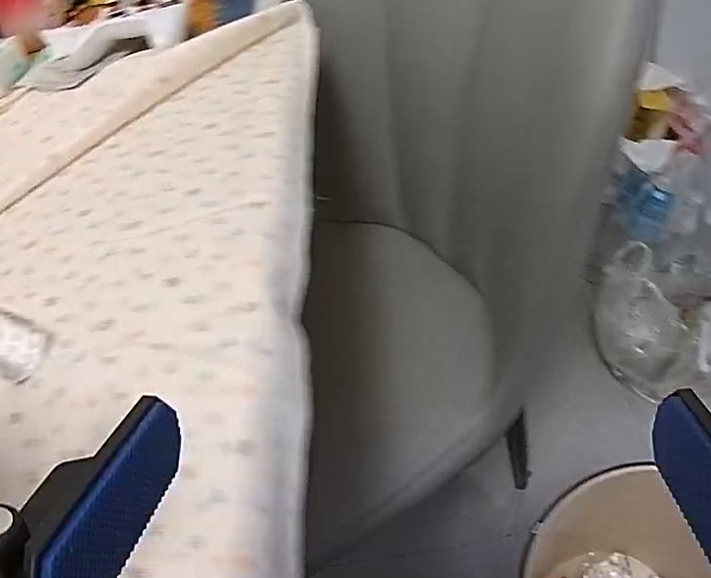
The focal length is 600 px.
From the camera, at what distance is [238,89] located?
1.666 ft

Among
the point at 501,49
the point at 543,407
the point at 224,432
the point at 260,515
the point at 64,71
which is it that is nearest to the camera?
the point at 260,515

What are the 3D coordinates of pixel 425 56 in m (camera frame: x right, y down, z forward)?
(0.075, -0.256, 0.626)

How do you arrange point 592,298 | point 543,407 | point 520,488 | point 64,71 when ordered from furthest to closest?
point 592,298, point 543,407, point 520,488, point 64,71

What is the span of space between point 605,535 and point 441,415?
0.280m

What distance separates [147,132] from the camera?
48.2cm

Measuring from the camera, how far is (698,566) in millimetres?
558

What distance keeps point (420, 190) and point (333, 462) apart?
343mm

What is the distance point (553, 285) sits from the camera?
47.8 cm

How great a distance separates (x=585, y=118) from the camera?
0.391 m

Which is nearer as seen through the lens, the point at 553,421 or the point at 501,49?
the point at 501,49

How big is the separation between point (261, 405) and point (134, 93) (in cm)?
34.5

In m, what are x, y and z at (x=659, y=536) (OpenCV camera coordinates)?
(0.351, 0.306, 0.608)

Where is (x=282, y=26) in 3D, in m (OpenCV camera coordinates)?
(-0.080, -0.268, 0.577)

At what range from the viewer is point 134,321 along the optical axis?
0.332m

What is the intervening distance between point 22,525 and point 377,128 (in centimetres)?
69.1

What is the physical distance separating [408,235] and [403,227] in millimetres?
12

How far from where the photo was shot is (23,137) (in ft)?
1.584

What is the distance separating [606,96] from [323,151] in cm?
45.2

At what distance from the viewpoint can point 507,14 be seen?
20.38 inches

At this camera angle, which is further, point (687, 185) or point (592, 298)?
point (592, 298)

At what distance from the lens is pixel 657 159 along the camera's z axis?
0.935 m

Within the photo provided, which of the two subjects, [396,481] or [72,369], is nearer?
[72,369]
